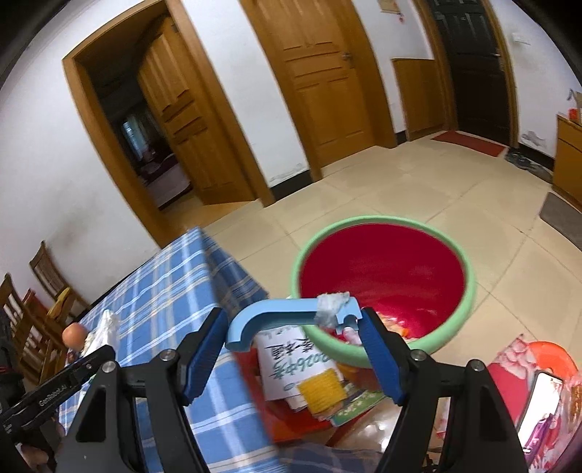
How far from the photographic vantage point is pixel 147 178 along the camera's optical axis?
10.062ft

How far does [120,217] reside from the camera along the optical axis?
4.207 feet

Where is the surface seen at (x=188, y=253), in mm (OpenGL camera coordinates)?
(-207, 0, -414)

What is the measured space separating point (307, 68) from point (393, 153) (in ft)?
3.479

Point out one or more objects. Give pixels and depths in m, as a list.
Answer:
- papers (295, 360): 0.464 m
- red bin (381, 269): 0.390 m

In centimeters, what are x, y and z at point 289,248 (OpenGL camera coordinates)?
(-1.3, 2.4, -122.8)

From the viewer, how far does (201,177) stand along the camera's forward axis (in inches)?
78.37

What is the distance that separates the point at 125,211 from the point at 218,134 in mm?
926

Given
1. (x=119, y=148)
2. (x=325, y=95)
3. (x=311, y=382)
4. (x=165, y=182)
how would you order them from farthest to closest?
(x=165, y=182), (x=325, y=95), (x=119, y=148), (x=311, y=382)

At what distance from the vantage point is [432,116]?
1.758 meters

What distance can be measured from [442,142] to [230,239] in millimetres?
2189

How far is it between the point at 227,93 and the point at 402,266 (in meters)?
1.472

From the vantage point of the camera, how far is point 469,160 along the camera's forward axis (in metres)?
1.276

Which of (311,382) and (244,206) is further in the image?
(244,206)

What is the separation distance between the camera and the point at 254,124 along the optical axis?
1.340 m

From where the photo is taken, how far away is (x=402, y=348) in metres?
0.075

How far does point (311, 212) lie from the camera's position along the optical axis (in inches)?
56.19

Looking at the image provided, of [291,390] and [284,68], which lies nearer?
[291,390]
